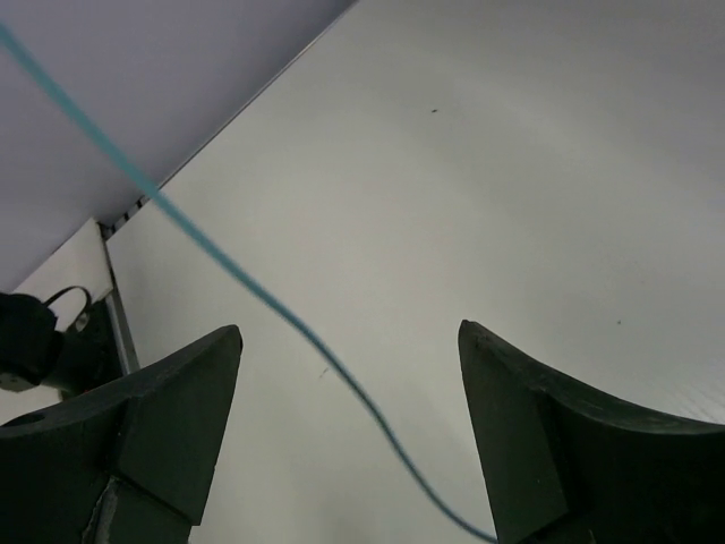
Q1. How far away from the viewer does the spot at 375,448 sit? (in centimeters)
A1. about 34.8 centimeters

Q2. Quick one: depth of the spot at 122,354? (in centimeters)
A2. about 52.8 centimeters

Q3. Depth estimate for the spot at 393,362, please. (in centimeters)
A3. about 37.3 centimeters

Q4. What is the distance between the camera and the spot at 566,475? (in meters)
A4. about 0.070 meters

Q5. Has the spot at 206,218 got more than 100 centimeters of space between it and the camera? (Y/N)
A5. N

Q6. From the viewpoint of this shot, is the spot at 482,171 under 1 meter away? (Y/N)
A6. Y

